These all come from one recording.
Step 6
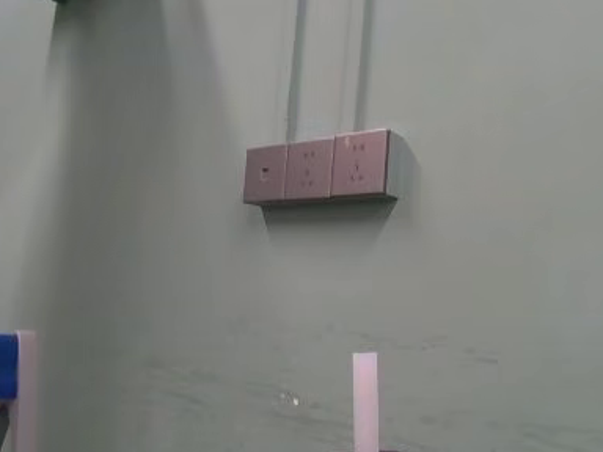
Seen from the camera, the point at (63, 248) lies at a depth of 54.7 inches.
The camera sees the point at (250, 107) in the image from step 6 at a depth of 41.4 inches.
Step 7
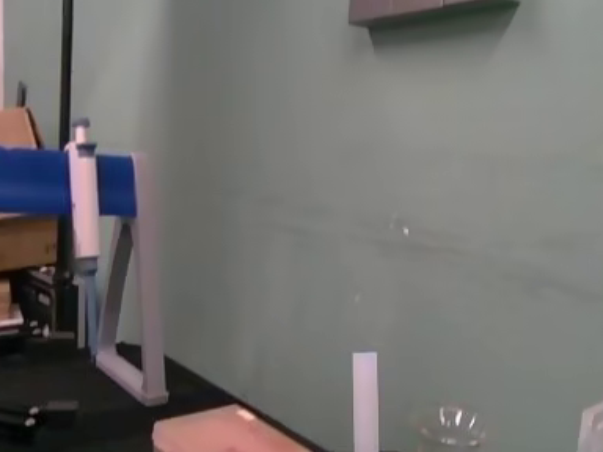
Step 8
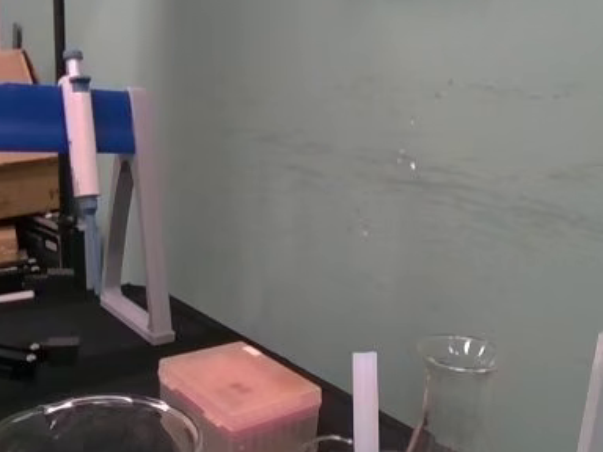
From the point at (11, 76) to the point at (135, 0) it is 19.3 inches.
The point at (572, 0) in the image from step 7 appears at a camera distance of 26.9 inches.
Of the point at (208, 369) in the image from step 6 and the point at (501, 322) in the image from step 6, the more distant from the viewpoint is the point at (208, 369) in the image from step 6.
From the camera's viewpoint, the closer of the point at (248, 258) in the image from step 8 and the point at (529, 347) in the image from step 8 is the point at (529, 347) in the image from step 8.
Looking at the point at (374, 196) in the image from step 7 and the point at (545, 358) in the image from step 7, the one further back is the point at (374, 196) in the image from step 7.
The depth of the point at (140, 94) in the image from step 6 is 50.2 inches.
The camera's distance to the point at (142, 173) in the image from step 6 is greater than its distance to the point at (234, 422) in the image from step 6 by 10.5 inches.
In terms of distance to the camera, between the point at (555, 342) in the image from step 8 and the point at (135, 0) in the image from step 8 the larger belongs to the point at (135, 0) in the image from step 8.
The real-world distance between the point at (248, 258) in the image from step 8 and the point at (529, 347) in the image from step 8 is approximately 24.2 inches.
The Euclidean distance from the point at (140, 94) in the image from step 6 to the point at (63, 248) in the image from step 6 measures 15.4 inches.
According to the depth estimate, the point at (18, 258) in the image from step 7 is 71.6 inches from the camera.
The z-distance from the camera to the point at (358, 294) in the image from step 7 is 37.7 inches.
